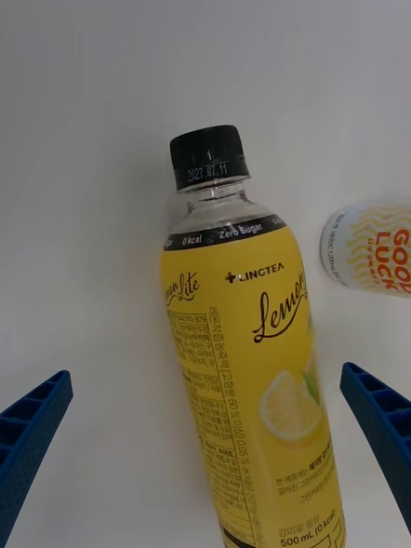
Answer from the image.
What's the difference between how far point (x=289, y=76) is and how far the yellow bottle at (x=245, y=374) is from the camera? Report lengths in inches.
=> 2.6 in.
What depth does the camera see point (x=98, y=231) at? Report lengths in inches.
=> 6.8 in.
Nearer to camera: point (x=236, y=113), or point (x=263, y=313)?
=> Point (x=263, y=313).
Measure the straight-line distance from point (x=181, y=2) to the yellow bottle at (x=245, y=374). Report lengths in inches.
=> 7.1 in.
